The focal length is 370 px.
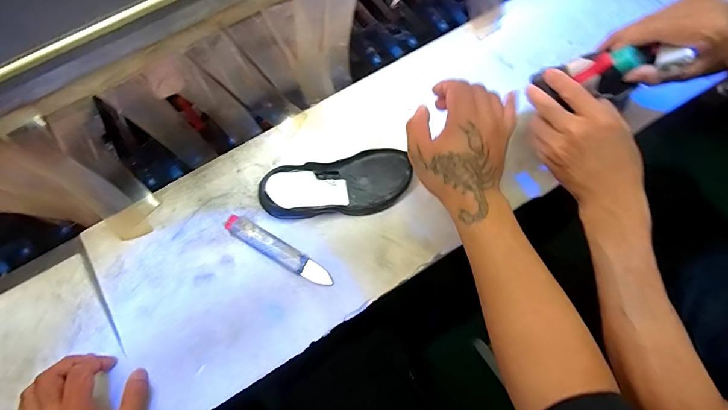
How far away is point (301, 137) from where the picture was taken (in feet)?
1.819

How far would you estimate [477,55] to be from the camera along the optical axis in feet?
1.950

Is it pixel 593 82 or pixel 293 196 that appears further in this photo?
pixel 293 196

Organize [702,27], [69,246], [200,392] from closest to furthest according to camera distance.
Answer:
[702,27], [200,392], [69,246]

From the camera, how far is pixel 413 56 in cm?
59.2

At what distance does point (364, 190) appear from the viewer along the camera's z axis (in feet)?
1.685

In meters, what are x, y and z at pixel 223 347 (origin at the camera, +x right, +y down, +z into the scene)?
(-0.177, 0.180, 0.467)

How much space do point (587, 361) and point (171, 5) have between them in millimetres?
485

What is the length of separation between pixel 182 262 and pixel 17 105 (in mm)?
244

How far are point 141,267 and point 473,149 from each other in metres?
0.451

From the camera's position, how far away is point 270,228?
20.32 inches

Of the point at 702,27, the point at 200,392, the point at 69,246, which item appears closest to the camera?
the point at 702,27

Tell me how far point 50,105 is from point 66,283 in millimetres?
263

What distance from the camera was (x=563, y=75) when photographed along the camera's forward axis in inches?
16.36

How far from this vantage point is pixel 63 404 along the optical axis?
39.9cm

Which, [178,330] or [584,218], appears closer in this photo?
[584,218]

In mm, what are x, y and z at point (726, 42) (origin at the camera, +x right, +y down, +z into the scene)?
(356, -160, 364)

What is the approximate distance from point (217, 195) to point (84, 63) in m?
0.227

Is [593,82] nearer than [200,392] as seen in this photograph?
Yes

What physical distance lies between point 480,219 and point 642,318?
0.591 ft

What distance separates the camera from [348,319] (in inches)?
18.71

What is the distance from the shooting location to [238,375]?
1.501 feet

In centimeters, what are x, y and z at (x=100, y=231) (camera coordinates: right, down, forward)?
(-36.6, 3.6, 51.6)
